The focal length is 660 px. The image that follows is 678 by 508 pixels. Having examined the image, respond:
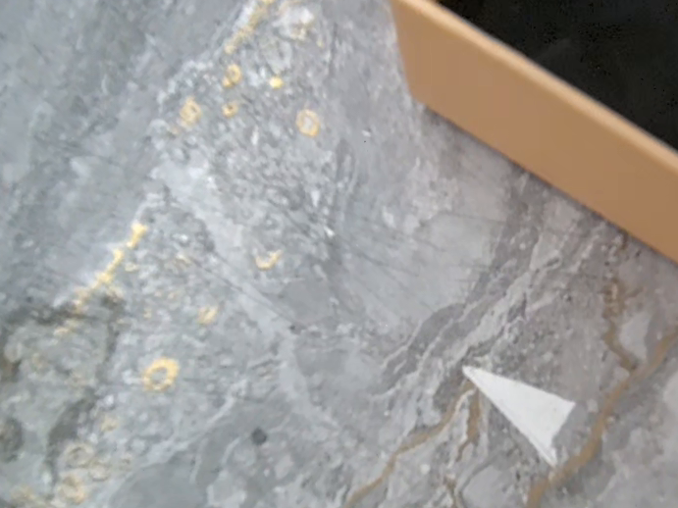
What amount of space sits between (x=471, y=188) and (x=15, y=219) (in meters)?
0.076

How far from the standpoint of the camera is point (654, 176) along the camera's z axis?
8.1 centimetres

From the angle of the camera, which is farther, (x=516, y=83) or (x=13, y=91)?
(x=13, y=91)

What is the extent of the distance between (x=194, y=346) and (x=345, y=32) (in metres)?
0.057

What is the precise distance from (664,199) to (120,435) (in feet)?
0.304

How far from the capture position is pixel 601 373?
0.339 ft

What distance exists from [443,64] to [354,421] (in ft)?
0.179

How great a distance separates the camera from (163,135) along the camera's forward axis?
126 mm

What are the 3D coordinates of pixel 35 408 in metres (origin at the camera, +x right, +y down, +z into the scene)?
(-0.047, 0.024, 0.121)

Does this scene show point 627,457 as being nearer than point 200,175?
Yes

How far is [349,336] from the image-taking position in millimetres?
113

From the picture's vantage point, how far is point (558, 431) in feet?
0.337

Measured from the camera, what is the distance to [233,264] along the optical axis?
0.120m

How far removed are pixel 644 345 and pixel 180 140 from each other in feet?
0.282

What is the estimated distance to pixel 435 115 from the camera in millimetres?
118

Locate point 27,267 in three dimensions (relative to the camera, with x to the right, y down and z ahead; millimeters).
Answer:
(-49, 3, 126)

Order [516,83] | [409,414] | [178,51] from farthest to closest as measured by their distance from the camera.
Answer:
1. [178,51]
2. [409,414]
3. [516,83]

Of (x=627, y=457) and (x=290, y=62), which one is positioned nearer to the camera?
(x=627, y=457)

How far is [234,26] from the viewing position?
5.04 inches

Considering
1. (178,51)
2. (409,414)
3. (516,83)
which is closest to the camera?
(516,83)

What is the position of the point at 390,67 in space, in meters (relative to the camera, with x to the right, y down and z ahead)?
(0.010, -0.030, 0.121)

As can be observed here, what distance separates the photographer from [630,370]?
4.03 inches

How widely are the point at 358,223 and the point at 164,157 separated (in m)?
0.035
